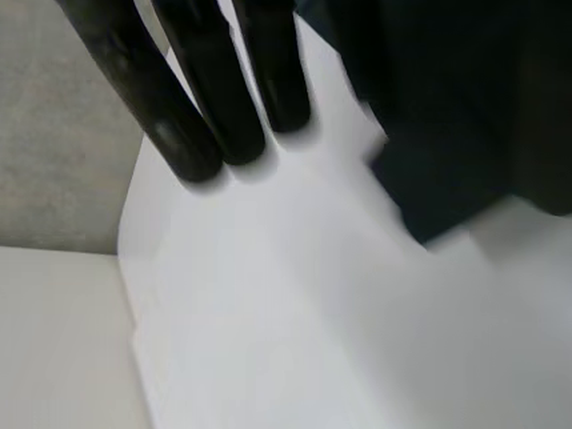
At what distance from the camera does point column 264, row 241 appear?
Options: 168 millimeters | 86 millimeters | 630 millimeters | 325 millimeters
325 millimeters
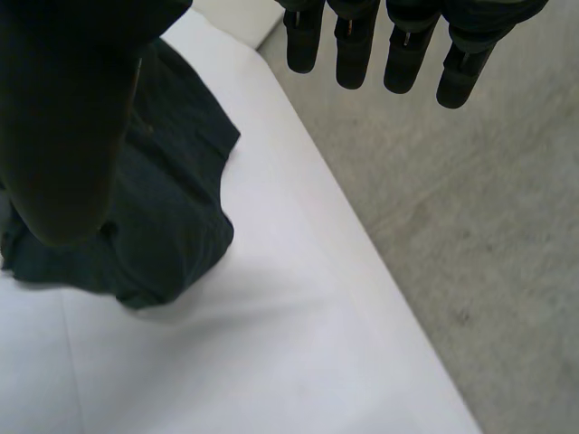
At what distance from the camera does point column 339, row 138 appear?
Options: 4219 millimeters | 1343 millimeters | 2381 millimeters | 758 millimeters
758 millimeters
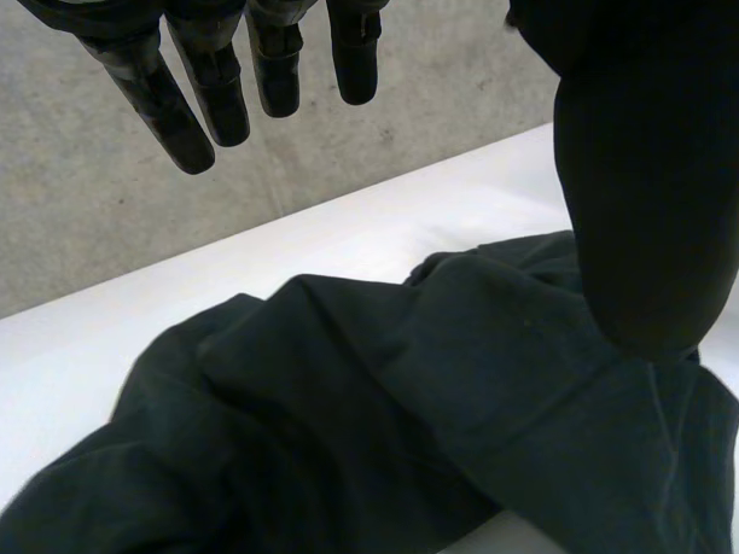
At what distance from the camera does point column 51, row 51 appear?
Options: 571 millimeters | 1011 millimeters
571 millimeters
